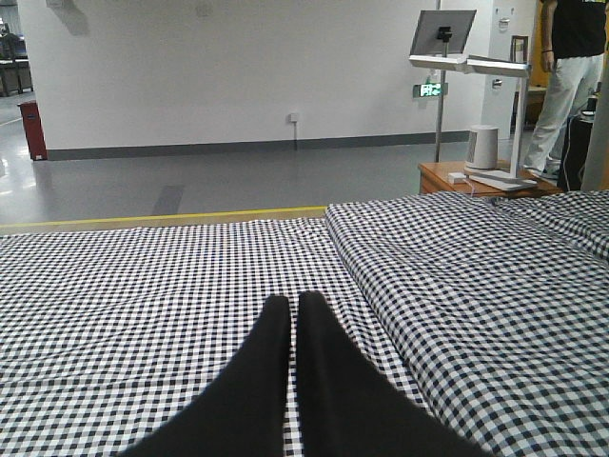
- Need to know if the surface at [607, 152] is further from the camera than the surface at [136, 249].
A. Yes B. No
- A. Yes
- Estimate the camera's range to the surface at [439, 316].
A. 0.8 metres B. 1.3 metres C. 2.1 metres D. 3.4 metres
- A. 0.8 metres
- Need to know how much deeper the surface at [106, 93] is than the surface at [271, 281].
A. 6.0 metres B. 1.6 metres C. 3.1 metres D. 11.6 metres
- C. 3.1 metres
- Using depth, how far is the surface at [607, 152] from the surface at [65, 353]?
A. 1.7 metres B. 4.8 metres C. 2.9 metres D. 1.1 metres
- A. 1.7 metres
